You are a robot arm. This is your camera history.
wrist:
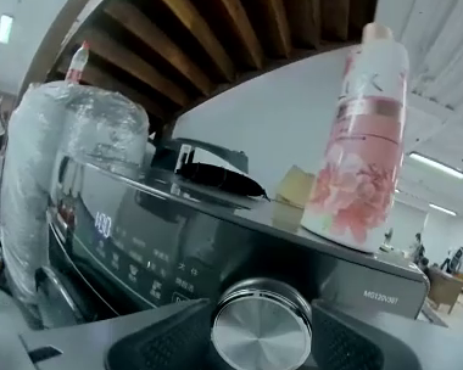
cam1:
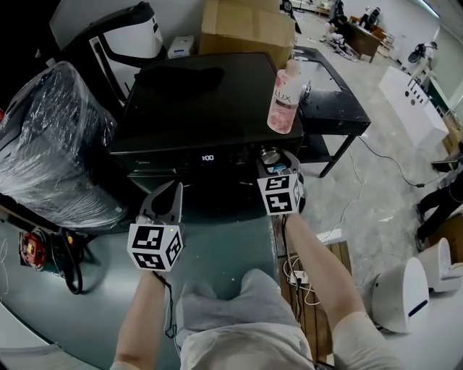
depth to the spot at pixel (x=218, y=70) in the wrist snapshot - 1.50 metres
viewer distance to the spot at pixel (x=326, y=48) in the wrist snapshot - 1.33 metres
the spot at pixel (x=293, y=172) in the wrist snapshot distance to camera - 0.98 metres
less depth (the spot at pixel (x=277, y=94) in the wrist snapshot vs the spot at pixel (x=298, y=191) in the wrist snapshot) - the spot at pixel (x=298, y=191) in the wrist snapshot
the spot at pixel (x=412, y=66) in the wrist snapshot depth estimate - 1.20 metres
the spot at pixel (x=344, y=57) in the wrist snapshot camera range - 1.33 metres
